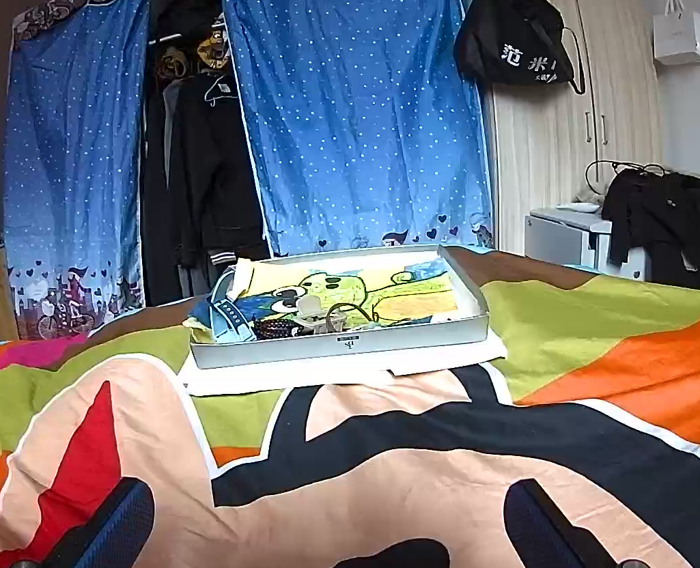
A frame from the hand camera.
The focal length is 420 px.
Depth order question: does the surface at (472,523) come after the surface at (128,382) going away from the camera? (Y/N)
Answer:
N
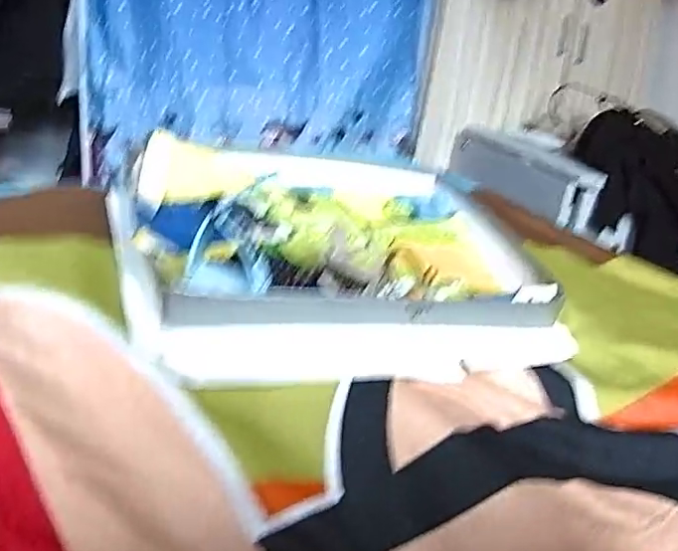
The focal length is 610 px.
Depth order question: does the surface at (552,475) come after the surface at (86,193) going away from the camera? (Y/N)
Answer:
N
